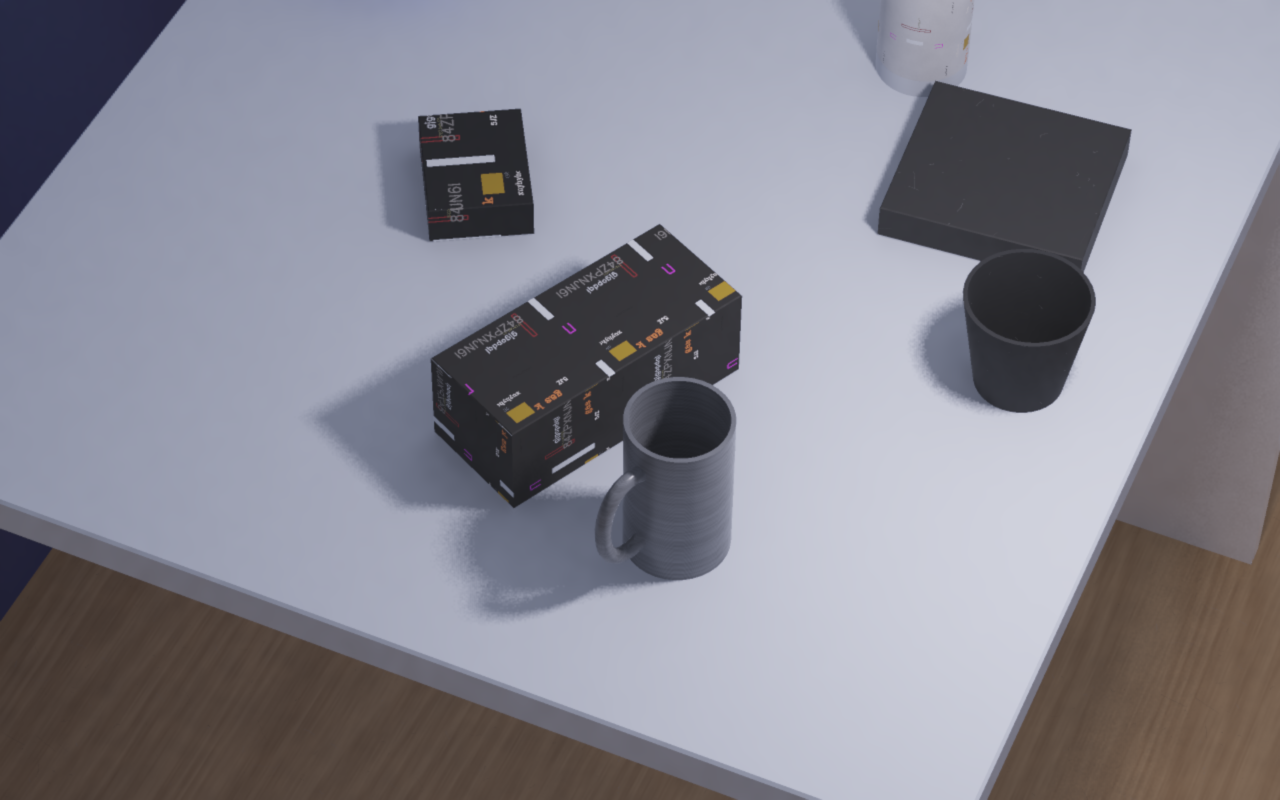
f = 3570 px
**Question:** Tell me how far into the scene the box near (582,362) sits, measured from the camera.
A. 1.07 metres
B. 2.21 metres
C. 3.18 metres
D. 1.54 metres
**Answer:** B.

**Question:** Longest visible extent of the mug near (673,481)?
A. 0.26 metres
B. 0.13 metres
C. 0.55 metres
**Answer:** B.

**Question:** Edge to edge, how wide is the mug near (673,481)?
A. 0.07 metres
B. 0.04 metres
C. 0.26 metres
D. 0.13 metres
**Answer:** A.

